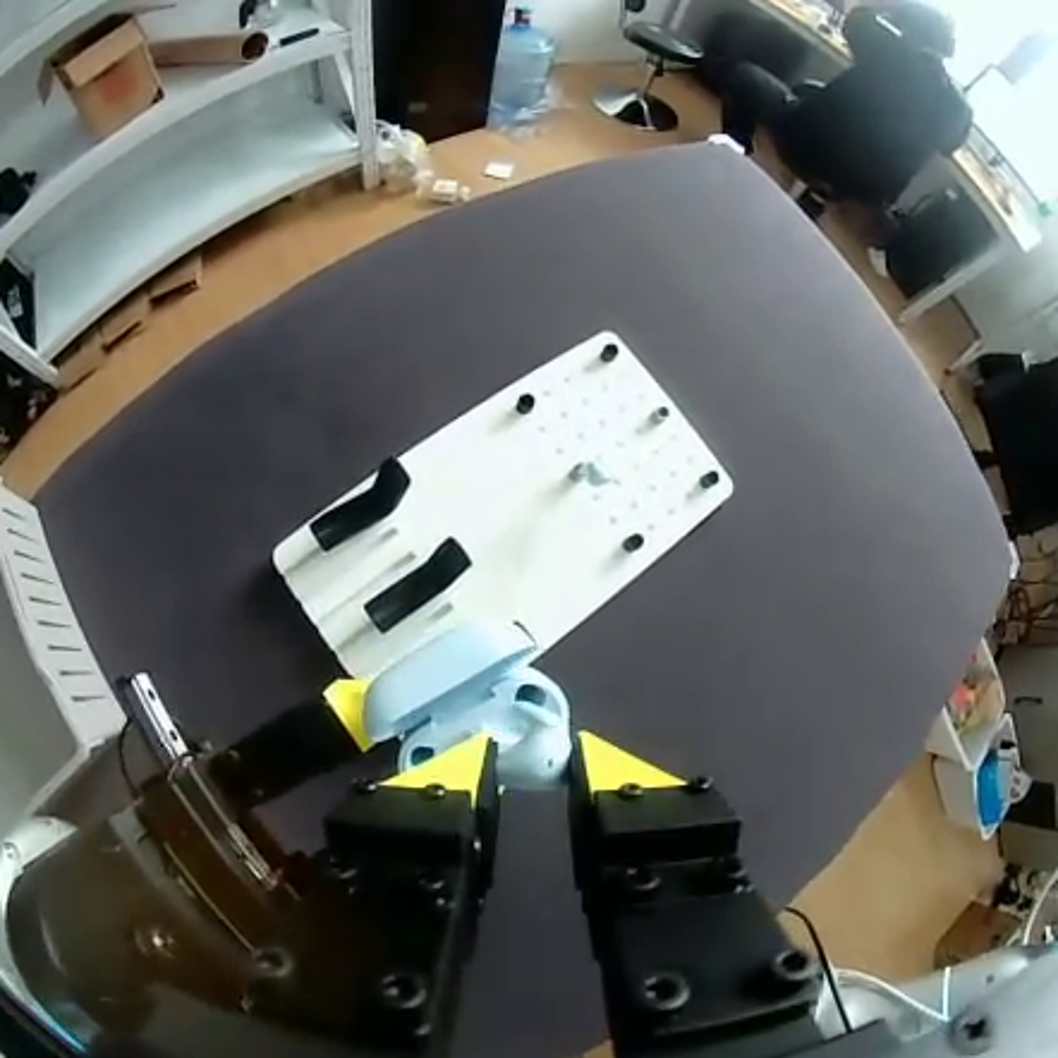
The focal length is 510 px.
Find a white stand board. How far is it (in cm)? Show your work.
Pixel: (544, 489)
Edges: (439, 432), (574, 626)
Apparent size = √((574 - 439)² + (626 - 432)²) = 236 px
Physical size ≈ 15.8 cm
Distance = focal length × physical size / apparent size = 510 × 15.8 / 236 = 34.1 cm
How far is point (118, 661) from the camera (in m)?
0.27
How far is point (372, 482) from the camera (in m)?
0.32
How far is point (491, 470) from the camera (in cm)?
33.2
